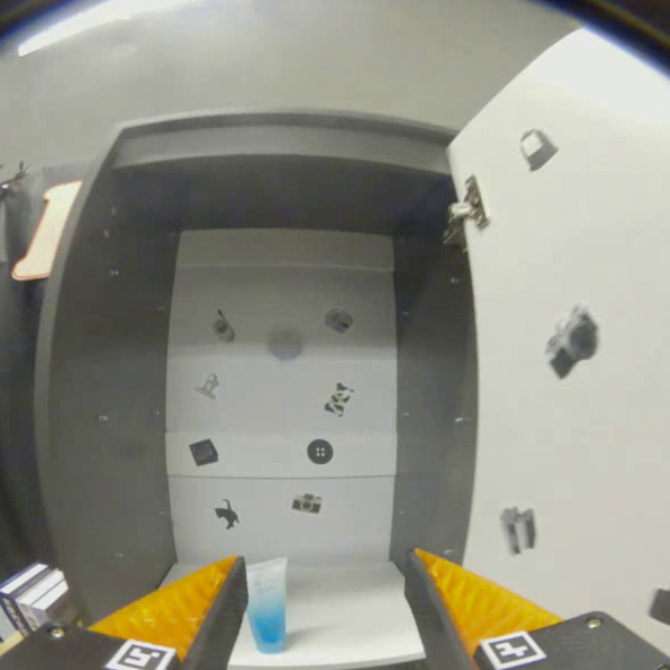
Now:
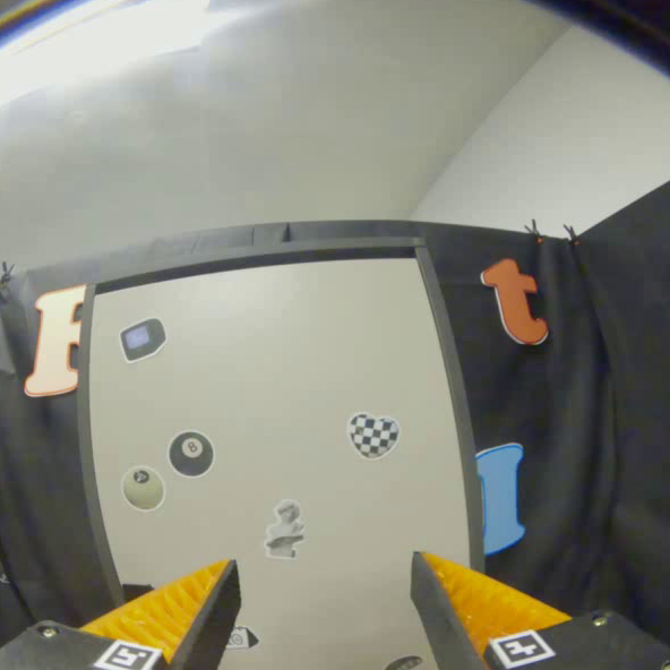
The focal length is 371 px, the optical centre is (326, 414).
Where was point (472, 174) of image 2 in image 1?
hidden
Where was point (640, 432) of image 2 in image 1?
hidden
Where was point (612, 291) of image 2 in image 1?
hidden
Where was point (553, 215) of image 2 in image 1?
hidden
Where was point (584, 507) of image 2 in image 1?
hidden
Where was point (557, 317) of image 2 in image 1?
hidden
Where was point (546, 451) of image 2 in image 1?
hidden
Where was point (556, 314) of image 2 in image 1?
hidden
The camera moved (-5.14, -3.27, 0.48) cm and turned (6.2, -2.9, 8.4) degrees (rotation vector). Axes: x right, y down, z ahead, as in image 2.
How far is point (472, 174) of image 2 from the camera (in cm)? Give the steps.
In image 1: hidden, so can't triangulate
Depth by eye ≈ 155.8 cm
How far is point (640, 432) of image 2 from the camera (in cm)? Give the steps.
In image 1: hidden, so can't triangulate
Depth by eye ≈ 65.3 cm
